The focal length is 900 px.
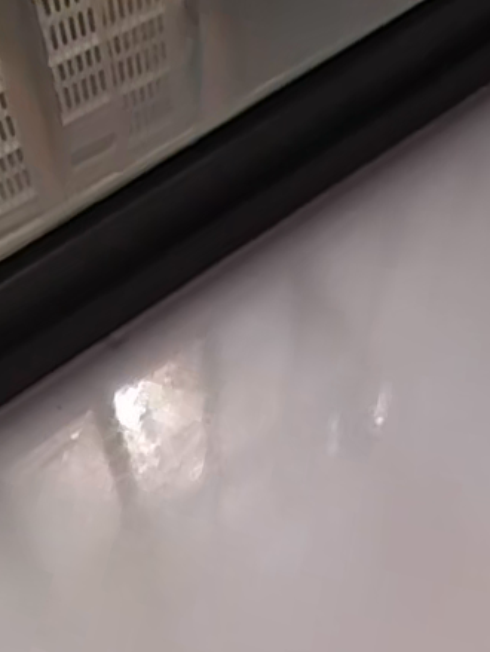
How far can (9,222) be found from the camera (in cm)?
124.1

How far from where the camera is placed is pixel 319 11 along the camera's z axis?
1256 millimetres

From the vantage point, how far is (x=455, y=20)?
49.2 cm

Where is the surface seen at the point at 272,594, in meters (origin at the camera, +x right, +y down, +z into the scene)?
(0.013, 0.136, 0.455)

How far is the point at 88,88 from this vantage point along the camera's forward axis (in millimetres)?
1214

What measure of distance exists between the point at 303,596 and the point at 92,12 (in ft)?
2.918

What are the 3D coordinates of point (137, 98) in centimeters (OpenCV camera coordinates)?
(-15.4, -32.2, 127.8)

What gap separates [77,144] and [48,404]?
0.896m

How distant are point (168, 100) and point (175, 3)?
14.4 cm

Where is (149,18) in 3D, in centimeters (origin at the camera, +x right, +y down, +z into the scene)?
(-12.9, -40.7, 119.9)

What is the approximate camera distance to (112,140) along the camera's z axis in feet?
4.216

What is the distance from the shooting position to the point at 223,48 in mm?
1312

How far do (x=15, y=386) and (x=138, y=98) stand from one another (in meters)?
0.920

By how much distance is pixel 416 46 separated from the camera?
1.592 ft

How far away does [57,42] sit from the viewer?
1.132 metres

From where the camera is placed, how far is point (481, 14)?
507mm
